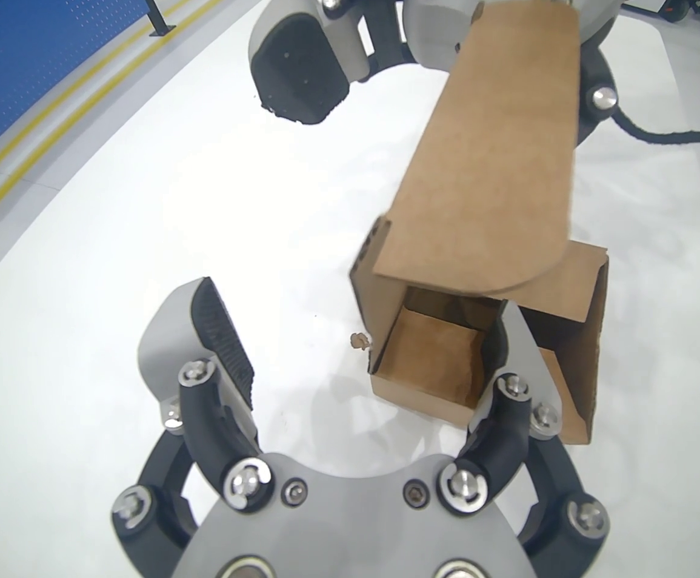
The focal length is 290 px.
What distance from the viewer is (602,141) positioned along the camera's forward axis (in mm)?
252

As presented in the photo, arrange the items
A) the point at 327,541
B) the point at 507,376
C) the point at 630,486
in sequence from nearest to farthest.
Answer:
the point at 327,541
the point at 507,376
the point at 630,486

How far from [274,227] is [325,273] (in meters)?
0.065

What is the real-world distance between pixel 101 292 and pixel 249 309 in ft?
0.436

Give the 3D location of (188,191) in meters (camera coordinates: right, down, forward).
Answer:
(-0.152, -0.091, 0.269)

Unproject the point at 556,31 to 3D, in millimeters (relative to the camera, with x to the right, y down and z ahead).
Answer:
(63, -79, 80)

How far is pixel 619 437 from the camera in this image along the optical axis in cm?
16.0

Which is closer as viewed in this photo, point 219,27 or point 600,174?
point 600,174

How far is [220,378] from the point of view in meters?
0.082

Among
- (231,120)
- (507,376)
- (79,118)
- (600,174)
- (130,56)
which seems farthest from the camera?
(130,56)

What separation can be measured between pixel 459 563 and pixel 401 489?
1.5 centimetres

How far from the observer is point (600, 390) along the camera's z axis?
0.564 ft

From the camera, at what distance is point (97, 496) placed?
17.1 centimetres

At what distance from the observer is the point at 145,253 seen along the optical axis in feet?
0.801

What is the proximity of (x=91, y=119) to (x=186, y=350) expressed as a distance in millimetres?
2059

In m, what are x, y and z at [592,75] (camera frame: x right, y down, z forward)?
(0.084, -0.074, 0.092)

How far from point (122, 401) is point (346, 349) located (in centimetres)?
16.0

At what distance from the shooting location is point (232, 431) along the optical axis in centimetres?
7.2

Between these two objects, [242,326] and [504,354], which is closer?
[504,354]

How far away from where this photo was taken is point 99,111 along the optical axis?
4.688ft

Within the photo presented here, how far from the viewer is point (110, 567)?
0.154 m

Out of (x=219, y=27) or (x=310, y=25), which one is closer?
(x=310, y=25)

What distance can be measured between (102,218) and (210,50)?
0.910ft
